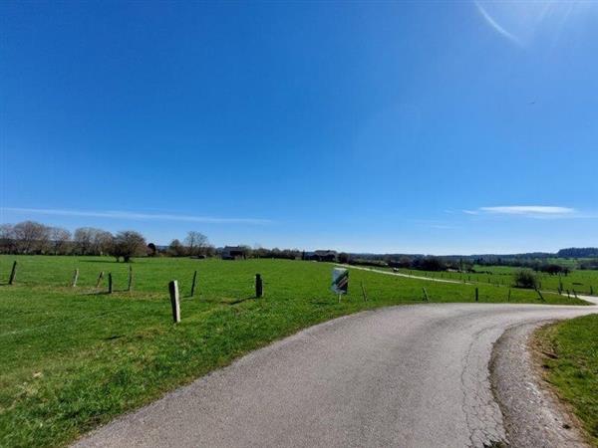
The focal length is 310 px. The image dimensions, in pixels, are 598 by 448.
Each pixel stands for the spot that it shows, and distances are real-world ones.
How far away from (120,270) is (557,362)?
4660cm

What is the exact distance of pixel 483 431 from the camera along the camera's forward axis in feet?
14.7

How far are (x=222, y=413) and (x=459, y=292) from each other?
31407 millimetres

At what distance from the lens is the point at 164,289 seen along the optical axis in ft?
74.6

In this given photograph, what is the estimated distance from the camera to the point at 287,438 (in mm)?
4004

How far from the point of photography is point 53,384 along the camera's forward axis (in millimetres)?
5559

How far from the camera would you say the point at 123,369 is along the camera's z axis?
6.20 m

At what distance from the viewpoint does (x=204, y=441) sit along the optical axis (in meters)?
3.88

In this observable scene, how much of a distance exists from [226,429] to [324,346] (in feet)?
14.4

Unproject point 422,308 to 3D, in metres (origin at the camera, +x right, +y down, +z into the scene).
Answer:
(6.37, 4.36, 15.88)

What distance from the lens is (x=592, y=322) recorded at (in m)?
14.9

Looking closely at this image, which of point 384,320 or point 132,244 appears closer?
point 384,320

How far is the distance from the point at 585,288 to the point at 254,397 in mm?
82377

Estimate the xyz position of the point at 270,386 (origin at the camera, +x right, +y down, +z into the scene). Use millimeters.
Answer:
(-517, 2968, 5590)

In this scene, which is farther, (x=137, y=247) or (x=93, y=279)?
(x=137, y=247)

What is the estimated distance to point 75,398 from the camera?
4.92 metres

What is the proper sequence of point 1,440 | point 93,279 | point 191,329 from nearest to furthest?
point 1,440 → point 191,329 → point 93,279

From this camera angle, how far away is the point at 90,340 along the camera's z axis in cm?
899

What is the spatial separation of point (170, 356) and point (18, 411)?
272 centimetres

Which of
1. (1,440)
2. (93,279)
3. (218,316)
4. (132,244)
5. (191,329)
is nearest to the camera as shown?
(1,440)

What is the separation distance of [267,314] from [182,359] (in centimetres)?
551

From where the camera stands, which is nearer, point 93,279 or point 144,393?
point 144,393

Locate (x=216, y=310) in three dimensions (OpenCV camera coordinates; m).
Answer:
(-3.53, 3.70, 13.18)
